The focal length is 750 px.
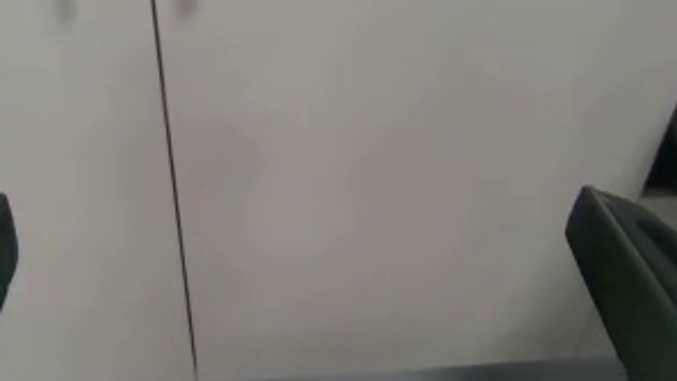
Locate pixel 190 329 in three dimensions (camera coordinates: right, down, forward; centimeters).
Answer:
(-14.0, 13.1, 67.5)

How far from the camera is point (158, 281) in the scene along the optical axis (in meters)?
0.63

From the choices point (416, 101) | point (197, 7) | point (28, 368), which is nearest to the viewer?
point (197, 7)

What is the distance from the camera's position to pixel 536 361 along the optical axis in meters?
0.86

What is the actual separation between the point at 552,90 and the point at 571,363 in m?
0.41

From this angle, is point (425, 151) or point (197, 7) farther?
point (425, 151)

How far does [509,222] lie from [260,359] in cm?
26.9

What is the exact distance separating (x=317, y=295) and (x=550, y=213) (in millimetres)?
217

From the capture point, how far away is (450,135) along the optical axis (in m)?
0.60

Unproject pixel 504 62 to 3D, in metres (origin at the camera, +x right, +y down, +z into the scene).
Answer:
(0.119, -0.092, 0.568)

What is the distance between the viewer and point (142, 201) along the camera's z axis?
22.70 inches

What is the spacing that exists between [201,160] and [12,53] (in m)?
0.16

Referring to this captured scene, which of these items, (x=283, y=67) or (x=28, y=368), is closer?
(x=283, y=67)

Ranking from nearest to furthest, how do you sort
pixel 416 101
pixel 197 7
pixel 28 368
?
pixel 197 7, pixel 416 101, pixel 28 368

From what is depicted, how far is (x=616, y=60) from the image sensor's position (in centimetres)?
58.6

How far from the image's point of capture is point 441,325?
73.7cm

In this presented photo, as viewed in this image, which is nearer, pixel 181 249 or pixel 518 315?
pixel 181 249

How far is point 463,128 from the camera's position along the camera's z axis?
59.7 centimetres

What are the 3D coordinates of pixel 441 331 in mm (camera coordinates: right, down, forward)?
(100, 142, 744)

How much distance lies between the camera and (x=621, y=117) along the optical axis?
24.43 inches

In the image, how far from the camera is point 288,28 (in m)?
0.52

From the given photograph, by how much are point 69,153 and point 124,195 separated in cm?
5.5

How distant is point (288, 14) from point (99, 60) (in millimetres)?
133
